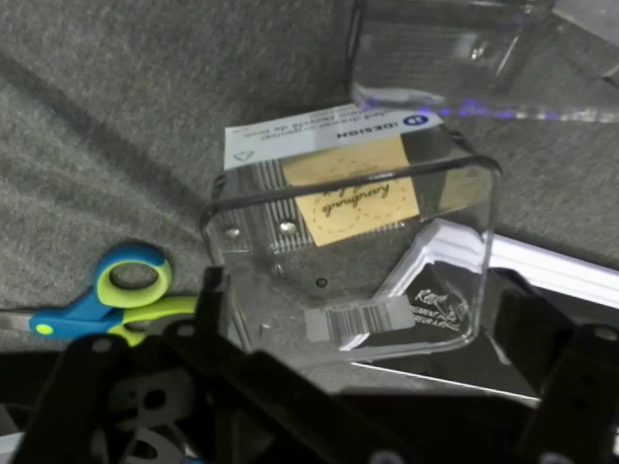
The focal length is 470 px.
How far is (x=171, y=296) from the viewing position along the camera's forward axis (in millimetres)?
286

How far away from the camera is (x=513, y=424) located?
90 millimetres

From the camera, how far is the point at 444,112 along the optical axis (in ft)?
0.745

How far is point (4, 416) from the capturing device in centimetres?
27.3

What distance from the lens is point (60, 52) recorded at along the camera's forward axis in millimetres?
188

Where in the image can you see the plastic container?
[284,284]

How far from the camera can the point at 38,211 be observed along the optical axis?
9.32 inches

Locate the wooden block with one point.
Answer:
[354,203]

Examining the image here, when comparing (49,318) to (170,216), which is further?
(49,318)

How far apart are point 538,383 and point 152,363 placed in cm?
10.4

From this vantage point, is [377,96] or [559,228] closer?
[377,96]

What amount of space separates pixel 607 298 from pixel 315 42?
25.5 centimetres

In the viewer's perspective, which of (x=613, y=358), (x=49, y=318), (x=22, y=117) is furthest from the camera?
(x=49, y=318)

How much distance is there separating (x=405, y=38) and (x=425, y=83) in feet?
0.076

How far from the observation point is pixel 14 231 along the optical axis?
0.243 m

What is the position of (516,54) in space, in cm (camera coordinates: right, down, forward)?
(8.8, -7.6, 21.1)

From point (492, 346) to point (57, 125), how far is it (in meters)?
0.303

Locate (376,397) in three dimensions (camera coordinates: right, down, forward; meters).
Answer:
(0.013, 0.034, 0.097)

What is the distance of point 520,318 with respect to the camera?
14.3 cm
